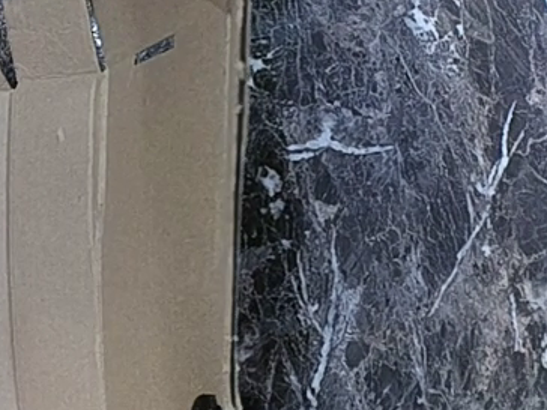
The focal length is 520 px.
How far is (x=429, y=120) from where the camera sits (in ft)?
1.05

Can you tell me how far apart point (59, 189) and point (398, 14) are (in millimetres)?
241

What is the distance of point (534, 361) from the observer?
341 mm

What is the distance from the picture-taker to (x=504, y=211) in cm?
33.9

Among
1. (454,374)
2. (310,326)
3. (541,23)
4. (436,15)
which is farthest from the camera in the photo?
(541,23)

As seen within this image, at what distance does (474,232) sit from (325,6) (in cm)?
17.5

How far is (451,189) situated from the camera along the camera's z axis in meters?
0.32

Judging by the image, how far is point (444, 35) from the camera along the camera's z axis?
335mm

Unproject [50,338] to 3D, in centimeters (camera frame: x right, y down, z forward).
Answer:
(-10.4, 6.5, 22.3)

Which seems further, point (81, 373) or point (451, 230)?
point (451, 230)

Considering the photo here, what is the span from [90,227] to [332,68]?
16.8 centimetres

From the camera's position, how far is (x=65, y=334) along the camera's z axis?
226 mm

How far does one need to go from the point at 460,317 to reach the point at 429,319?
0.087 ft

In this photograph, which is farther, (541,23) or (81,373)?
(541,23)

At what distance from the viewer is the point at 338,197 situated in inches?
11.55

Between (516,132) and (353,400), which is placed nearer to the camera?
(353,400)

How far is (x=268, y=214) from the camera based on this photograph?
0.28m

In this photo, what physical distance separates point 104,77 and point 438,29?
231mm

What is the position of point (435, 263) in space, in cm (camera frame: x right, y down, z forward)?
(10.2, 3.8, 31.3)

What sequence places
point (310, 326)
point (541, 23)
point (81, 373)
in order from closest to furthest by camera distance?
point (81, 373) → point (310, 326) → point (541, 23)

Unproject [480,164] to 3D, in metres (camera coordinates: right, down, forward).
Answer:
(0.142, -0.025, 0.334)

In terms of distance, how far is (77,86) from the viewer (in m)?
0.23

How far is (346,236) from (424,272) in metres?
0.06
